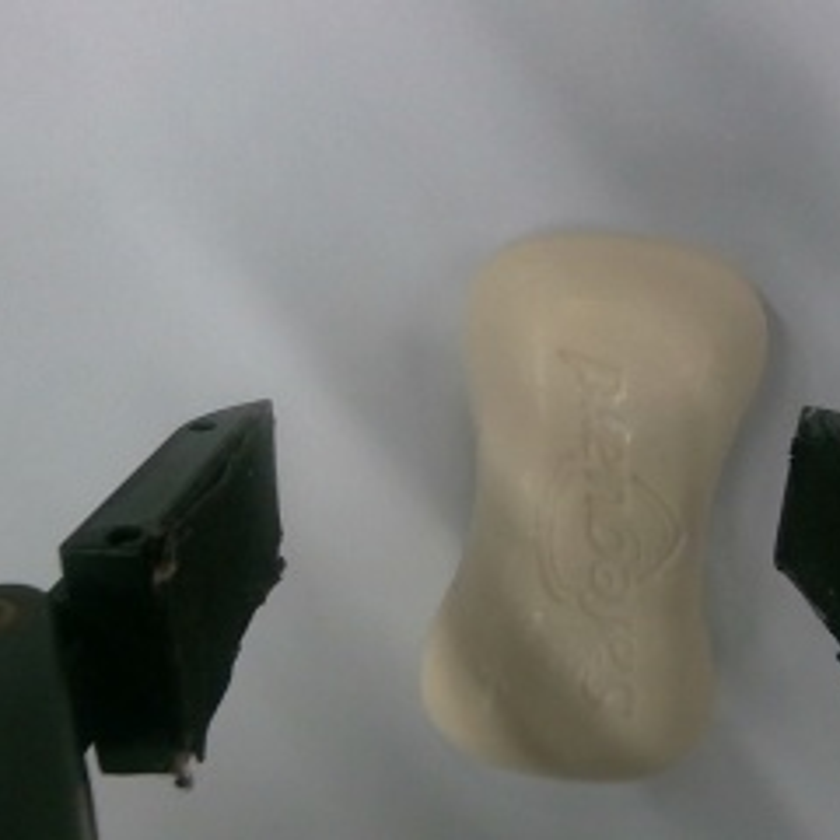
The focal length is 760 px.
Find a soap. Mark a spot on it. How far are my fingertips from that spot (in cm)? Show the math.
Where the fingertips would meet: at (513, 478), depth ≈ 11.2 cm
Soap: at (617, 334), depth ≈ 11.8 cm
Ahead = object depth - fingertip depth = 11.8 - 11.2 = 0.6 cm
Right of the fingertips ≈ 1.7 cm
Down from the fingertips ≈ -2.2 cm
Total distance = √(ahead² + right² + down²) = √(0.6² + 1.7² + (-2.2)²) = 2.8 cm
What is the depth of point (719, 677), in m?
0.156
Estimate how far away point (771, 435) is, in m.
0.151
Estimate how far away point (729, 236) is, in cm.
14.7
